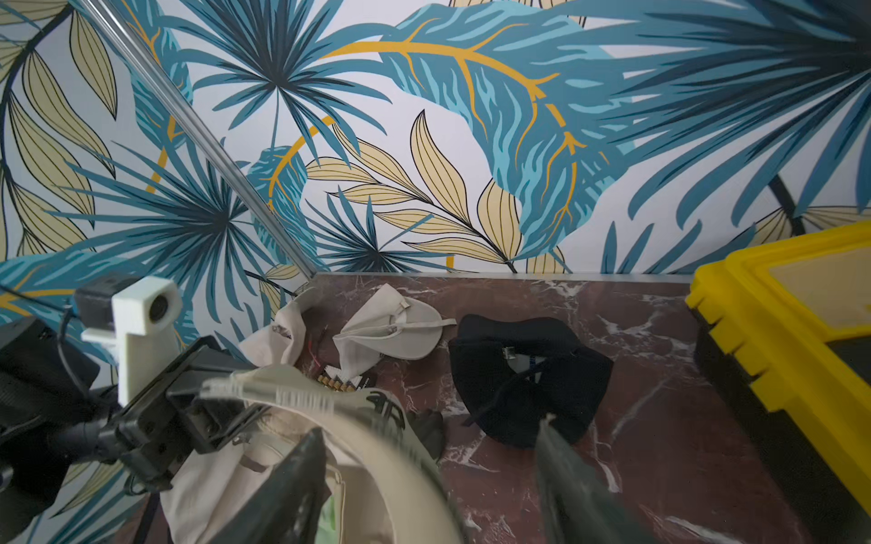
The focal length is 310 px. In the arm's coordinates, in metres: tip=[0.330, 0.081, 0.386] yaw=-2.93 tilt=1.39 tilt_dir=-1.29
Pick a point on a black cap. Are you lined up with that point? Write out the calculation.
Black cap: at (509, 399)
Where the gripper would land if lowered vertically: below the image
Gap right in the image ~ 0.006 m
Gap up in the image ~ 0.197 m
Image right, in the arm's axes = (cos(yaw), sin(yaw)) = (cos(-2.93), sin(-2.93)) = (-0.978, -0.210)
Image up, in the arm's axes = (-sin(yaw), cos(yaw)) = (0.210, -0.978)
Move = gap right * image right + gap up * image up = 0.006 * (-0.978, -0.210) + 0.197 * (0.210, -0.978) = (0.036, -0.194) m
New position = tip + move = (0.330, 0.081) + (0.036, -0.194) = (0.366, -0.113) m
Distance to move = sqrt(0.036**2 + (-0.194)**2) = 0.197 m
Lined up (within 0.02 m)? 0.197 >= 0.02, so no
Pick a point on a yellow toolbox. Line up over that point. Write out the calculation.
Yellow toolbox: at (778, 303)
Where the gripper would land if lowered vertically: below the image
Gap right in the image ~ 0.256 m
Gap up in the image ~ 0.151 m
Image right, in the arm's axes = (cos(yaw), sin(yaw)) = (cos(-2.93), sin(-2.93)) = (-0.978, -0.210)
Image up, in the arm's axes = (-sin(yaw), cos(yaw)) = (0.210, -0.978)
Move = gap right * image right + gap up * image up = 0.256 * (-0.978, -0.210) + 0.151 * (0.210, -0.978) = (-0.219, -0.201) m
New position = tip + move = (0.330, 0.081) + (-0.219, -0.201) = (0.111, -0.120) m
Distance to move = sqrt((-0.219)**2 + (-0.201)**2) = 0.297 m
Lined up before the move (within 0.02 m)? 0.297 >= 0.02, so no
